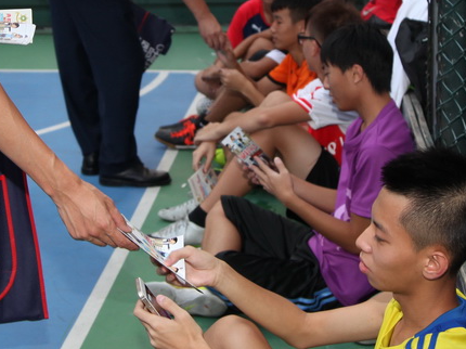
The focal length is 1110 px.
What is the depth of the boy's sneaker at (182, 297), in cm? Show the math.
Edges: (148, 288), (227, 304)
Physical span across the line of sight: about 31.1 cm
Apparent span = sqrt((227 - 148)^2 + (304 - 288)^2) = 81 px
Depth = focal length * physical span / apparent span = 1110 * 31.1 / 81 = 426.2 cm
